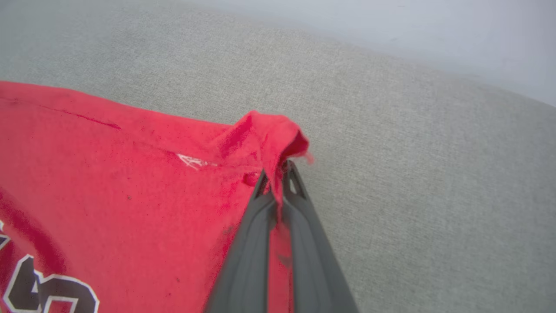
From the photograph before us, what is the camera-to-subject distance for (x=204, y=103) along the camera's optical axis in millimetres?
254

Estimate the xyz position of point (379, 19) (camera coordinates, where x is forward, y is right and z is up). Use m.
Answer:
(0.406, 0.198, 0.260)

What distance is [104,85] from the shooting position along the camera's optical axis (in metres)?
0.270

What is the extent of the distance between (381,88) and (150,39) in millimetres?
330

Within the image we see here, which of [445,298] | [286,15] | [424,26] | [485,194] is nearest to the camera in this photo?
[445,298]

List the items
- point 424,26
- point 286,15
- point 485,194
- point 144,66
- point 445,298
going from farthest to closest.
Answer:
point 286,15 → point 424,26 → point 144,66 → point 485,194 → point 445,298

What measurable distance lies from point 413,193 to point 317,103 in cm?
13.9

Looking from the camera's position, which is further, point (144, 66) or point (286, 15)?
point (286, 15)

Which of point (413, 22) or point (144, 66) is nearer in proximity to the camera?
point (144, 66)

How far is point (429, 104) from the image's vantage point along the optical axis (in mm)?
255

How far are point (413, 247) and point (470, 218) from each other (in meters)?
0.067

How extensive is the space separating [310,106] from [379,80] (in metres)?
0.101

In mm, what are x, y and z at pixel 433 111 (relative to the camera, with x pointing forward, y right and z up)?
(250, 186, 50)

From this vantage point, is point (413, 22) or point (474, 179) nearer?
point (474, 179)

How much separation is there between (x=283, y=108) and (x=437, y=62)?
39.6cm

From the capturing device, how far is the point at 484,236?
19.4 centimetres

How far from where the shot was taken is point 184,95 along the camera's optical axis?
10.20 inches

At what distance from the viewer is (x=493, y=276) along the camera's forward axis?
18.2 cm

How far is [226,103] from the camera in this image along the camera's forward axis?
25.4 centimetres

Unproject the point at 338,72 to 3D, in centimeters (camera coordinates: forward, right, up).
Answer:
(27.7, 7.9, 10.6)

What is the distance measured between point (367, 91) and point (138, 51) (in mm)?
316

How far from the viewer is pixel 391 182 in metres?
0.213

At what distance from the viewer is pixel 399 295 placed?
17.8 cm
